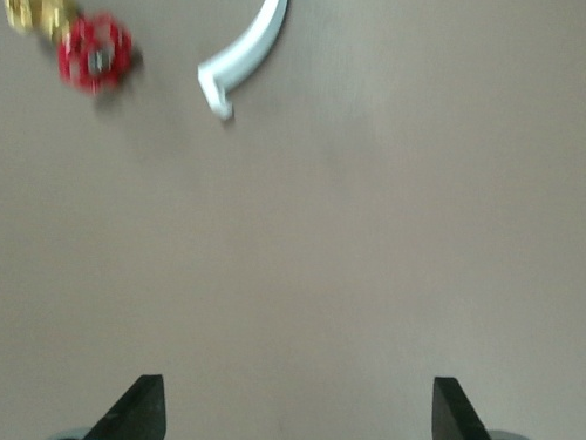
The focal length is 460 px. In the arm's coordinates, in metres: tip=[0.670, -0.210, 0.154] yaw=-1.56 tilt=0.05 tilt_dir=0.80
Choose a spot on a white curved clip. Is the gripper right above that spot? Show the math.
White curved clip: at (223, 72)
Where the gripper would land: (321, 305)
Offset right in the picture ≈ -0.060 m
Offset up in the picture ≈ 0.159 m
Picture right, in the arm's axes = (cos(yaw), sin(yaw)) = (cos(-1.56), sin(-1.56)) = (0.011, -1.000)
Picture up, in the arm's axes = (-sin(yaw), cos(yaw)) = (1.000, 0.011)
Move = offset right × picture right + offset up × picture up = -0.060 × (0.011, -1.000) + 0.159 × (1.000, 0.011) = (0.158, 0.062) m
New position = tip + move = (0.670, -0.210) + (0.158, 0.062) = (0.828, -0.148) m
Length of the move = √(0.158² + 0.062²) = 0.170 m
Lined up (within 0.02 m)? 0.170 ≥ 0.02, so no
